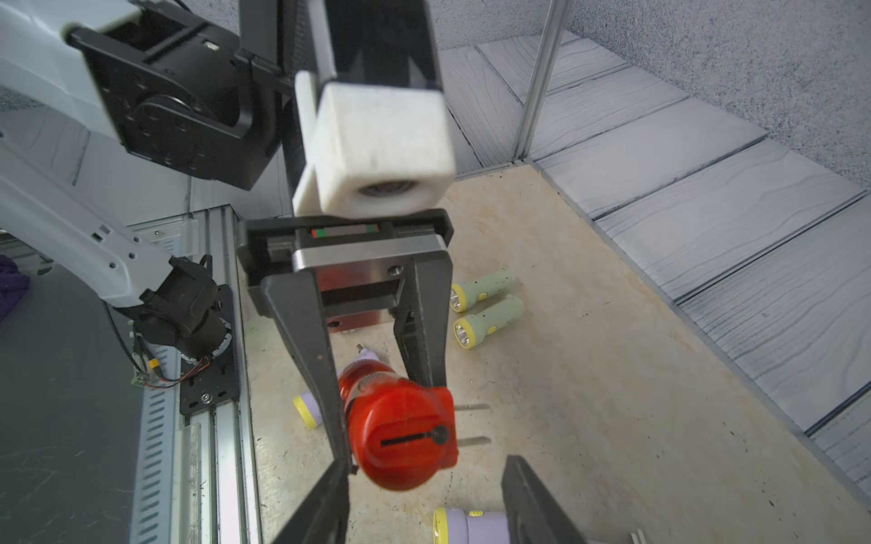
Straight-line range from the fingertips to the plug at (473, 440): 34.3 cm.
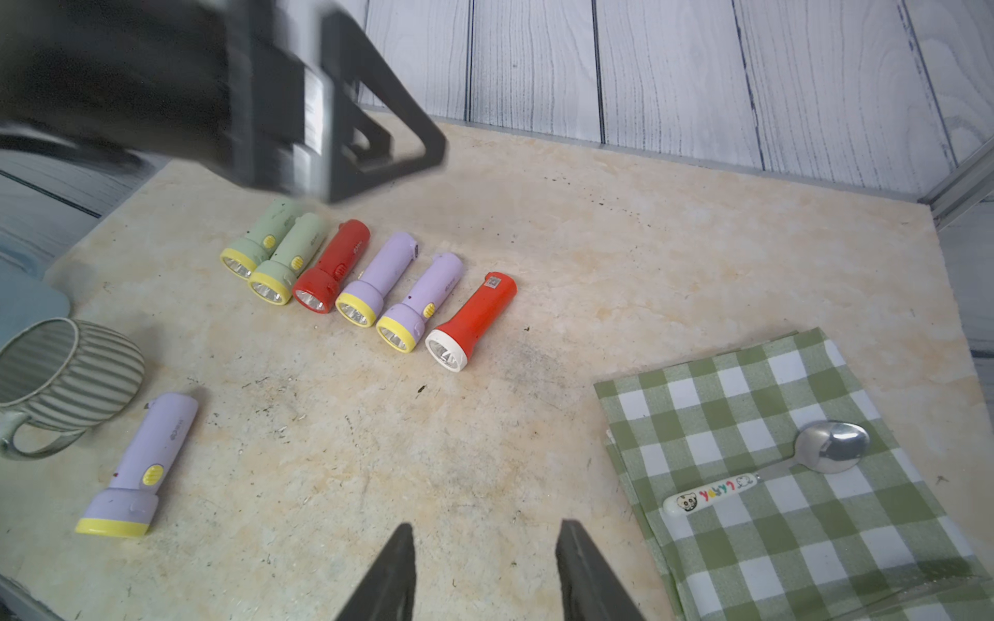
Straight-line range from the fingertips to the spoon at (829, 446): 32.8 cm.
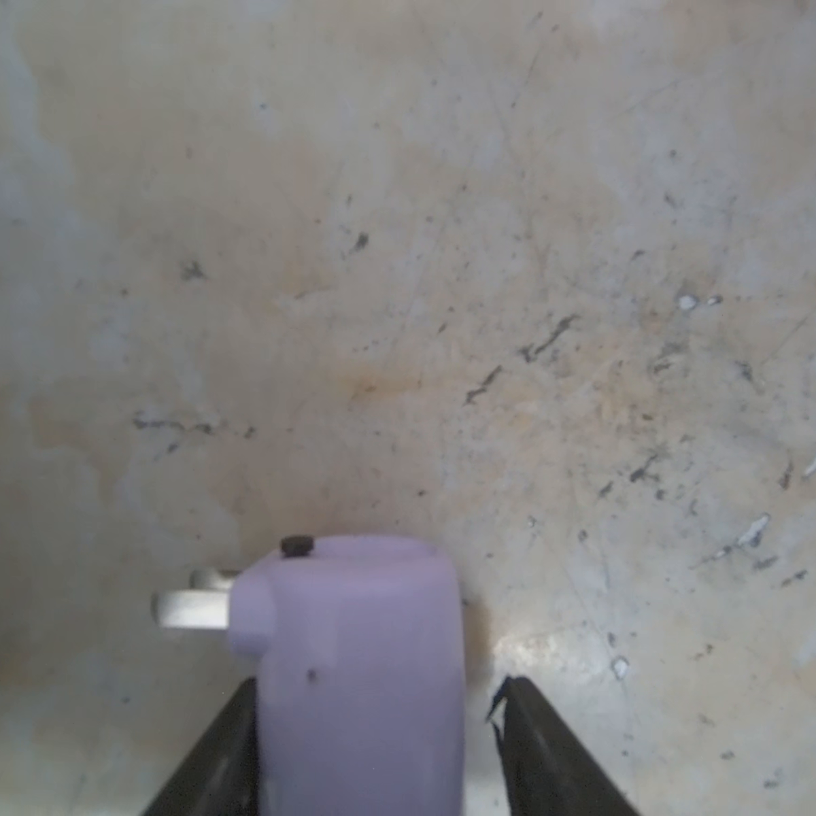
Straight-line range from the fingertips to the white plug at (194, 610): 4.1 cm.
